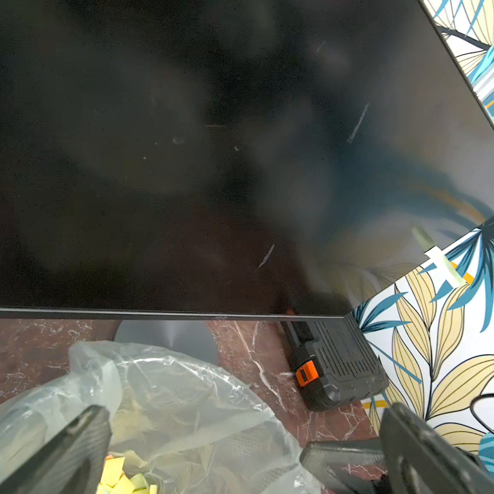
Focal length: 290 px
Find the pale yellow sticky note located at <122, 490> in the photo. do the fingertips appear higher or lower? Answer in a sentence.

In the photo, the fingertips appear higher than the pale yellow sticky note located at <122, 490>.

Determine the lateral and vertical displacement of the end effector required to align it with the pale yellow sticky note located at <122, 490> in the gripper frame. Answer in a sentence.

In gripper coordinates, pointing the fingers straight at the pale yellow sticky note located at <122, 490> calls for a shift of 13.8 centimeters left and 28.0 centimeters down.

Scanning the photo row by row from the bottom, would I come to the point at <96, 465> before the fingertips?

Yes.

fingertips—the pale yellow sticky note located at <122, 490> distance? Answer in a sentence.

The distance from the fingertips to the pale yellow sticky note located at <122, 490> is 33.2 centimeters.

